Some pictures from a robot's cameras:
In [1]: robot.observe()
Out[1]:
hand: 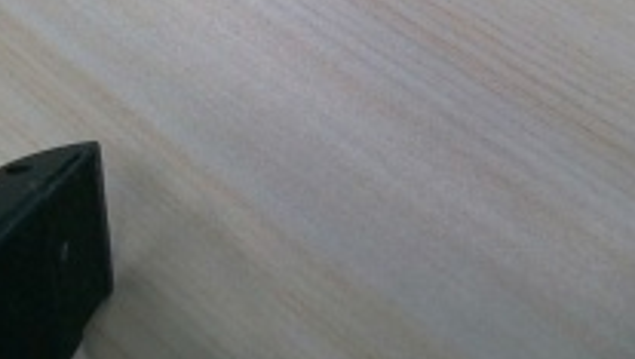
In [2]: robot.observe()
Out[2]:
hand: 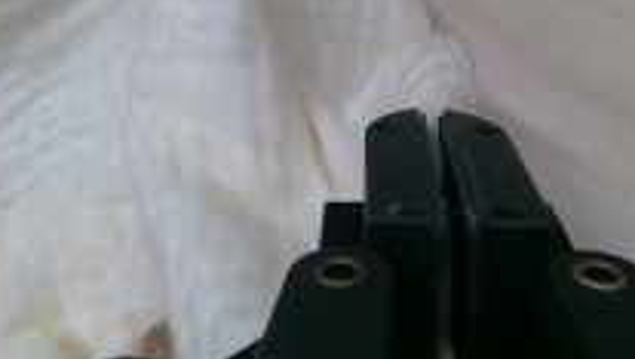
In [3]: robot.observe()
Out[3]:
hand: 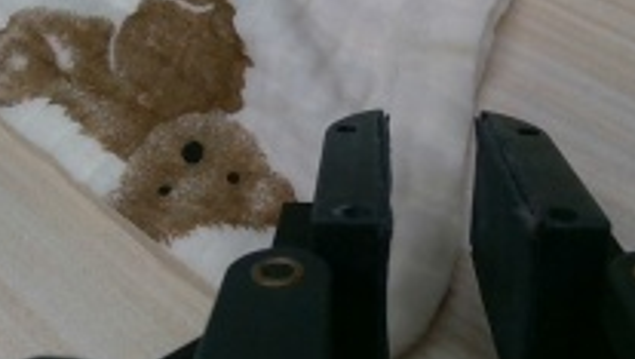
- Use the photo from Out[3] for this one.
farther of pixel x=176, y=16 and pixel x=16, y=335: pixel x=176, y=16
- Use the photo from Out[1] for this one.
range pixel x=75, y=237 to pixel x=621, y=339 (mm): 73
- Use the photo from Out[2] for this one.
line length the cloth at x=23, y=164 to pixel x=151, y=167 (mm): 54
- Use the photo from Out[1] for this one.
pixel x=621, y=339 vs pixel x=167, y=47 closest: pixel x=621, y=339
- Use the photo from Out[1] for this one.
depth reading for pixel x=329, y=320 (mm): 97
